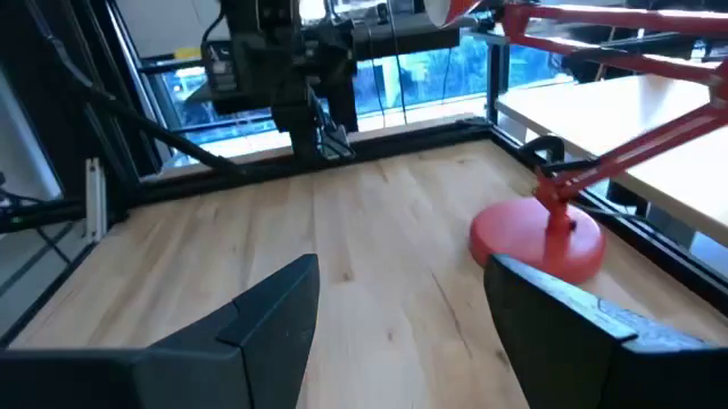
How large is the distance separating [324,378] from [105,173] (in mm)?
584

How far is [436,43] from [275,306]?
3.441 feet

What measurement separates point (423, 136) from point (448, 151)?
0.071 m

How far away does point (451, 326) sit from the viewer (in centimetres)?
35.5

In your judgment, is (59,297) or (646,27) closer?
(646,27)

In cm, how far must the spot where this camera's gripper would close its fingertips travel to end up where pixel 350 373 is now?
25.6

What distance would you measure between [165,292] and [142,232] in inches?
8.16

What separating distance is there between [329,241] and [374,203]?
0.112 meters

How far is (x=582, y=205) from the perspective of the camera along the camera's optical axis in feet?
1.619

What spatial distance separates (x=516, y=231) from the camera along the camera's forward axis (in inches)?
16.67

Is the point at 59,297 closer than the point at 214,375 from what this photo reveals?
No

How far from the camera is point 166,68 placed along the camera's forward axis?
274.2cm

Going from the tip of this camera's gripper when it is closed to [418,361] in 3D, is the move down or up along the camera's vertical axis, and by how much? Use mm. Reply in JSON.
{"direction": "down", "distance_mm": 122}

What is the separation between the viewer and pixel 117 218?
661mm

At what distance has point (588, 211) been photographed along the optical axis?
1.545ft

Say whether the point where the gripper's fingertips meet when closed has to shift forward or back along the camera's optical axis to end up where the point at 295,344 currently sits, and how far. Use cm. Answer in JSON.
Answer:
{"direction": "back", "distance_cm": 2.7}

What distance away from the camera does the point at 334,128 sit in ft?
2.766

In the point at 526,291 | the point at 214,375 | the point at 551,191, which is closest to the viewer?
the point at 214,375

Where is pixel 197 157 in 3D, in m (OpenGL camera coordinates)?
(-0.318, 0.090, -0.677)

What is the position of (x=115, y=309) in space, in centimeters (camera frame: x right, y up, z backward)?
(-31.6, -13.0, -45.2)

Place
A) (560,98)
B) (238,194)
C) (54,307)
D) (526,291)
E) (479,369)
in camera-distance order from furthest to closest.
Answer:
(560,98) > (238,194) > (54,307) > (479,369) > (526,291)

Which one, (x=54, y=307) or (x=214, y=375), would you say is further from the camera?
(x=54, y=307)

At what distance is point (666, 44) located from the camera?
246mm

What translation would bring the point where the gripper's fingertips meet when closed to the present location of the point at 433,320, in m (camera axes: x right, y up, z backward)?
(0.054, -0.097, -0.256)

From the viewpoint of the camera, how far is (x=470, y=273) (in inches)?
16.43

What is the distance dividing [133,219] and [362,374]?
556mm

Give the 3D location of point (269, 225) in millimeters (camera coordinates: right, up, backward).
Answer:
(-157, -31, -577)
